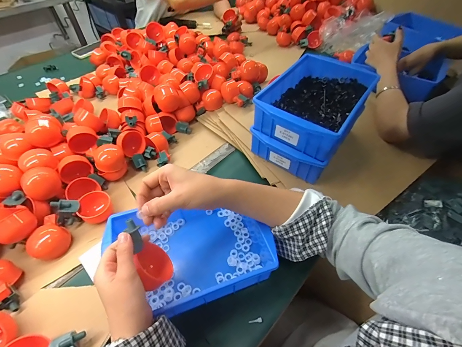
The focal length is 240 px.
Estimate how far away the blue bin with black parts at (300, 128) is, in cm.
51.1
